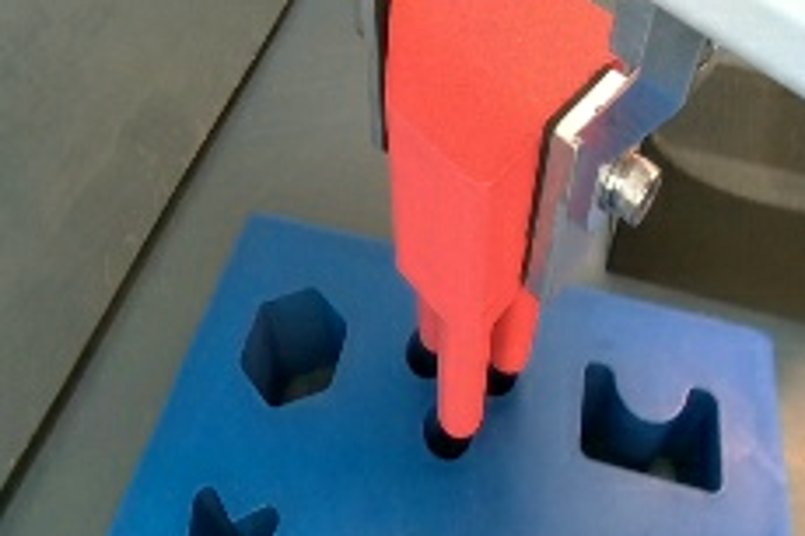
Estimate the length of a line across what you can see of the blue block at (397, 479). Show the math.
Real span: about 23.2 cm
Edge pixels: (138, 479), (785, 479)
Span in pixels = 785 - 138 = 647 px
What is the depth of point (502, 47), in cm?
12.6
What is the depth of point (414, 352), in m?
0.23
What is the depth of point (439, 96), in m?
0.12
